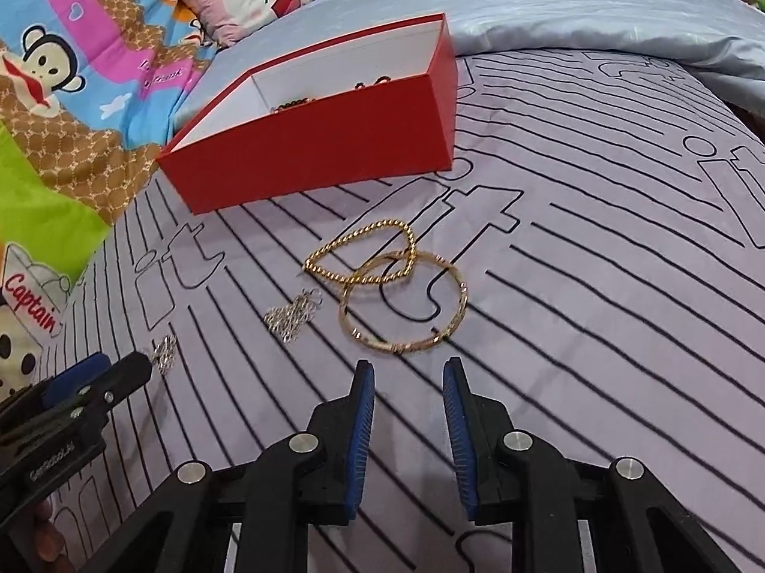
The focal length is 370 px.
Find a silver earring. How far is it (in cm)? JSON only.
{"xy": [293, 317], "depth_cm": 18.7}
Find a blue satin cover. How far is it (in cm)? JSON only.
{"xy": [614, 9], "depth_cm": 32.8}
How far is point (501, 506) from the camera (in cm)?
6.4
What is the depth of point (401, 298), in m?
0.178
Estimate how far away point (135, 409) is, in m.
0.177
